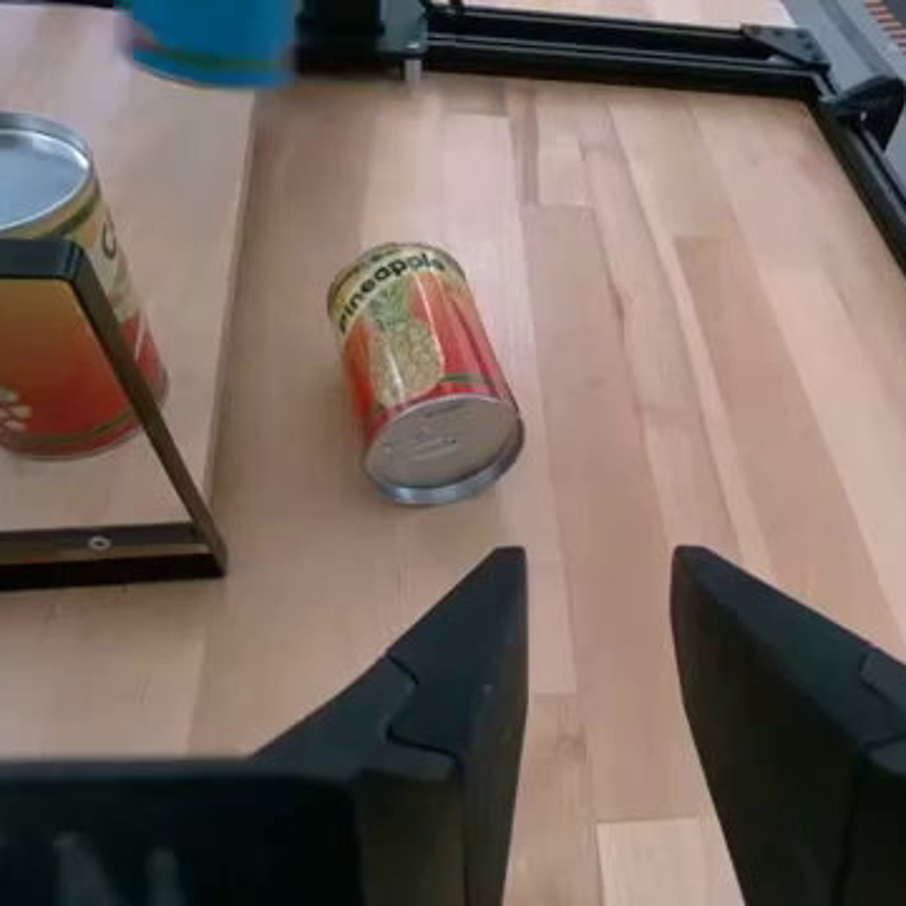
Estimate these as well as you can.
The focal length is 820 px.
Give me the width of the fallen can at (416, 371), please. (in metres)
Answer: 0.06 m.
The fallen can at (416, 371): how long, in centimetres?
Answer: 12 cm.
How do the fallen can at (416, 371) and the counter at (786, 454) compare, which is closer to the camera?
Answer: The fallen can.
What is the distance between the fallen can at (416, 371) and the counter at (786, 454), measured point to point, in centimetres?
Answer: 19 cm.
